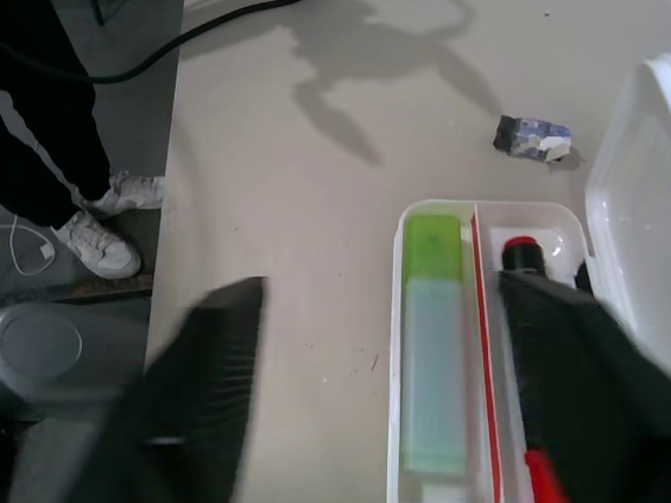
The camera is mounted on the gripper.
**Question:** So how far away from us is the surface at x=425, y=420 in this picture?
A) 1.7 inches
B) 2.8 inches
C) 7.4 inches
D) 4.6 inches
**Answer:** C

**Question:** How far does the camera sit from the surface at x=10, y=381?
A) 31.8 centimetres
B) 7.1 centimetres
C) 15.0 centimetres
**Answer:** A

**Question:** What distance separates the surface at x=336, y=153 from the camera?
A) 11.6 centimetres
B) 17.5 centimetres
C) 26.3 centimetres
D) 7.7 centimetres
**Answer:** C

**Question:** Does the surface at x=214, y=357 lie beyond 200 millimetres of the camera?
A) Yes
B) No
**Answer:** B

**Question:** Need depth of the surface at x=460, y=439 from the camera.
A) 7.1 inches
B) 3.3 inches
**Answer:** A

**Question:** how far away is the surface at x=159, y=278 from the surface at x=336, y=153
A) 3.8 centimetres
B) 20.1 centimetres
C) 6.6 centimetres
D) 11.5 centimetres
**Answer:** D

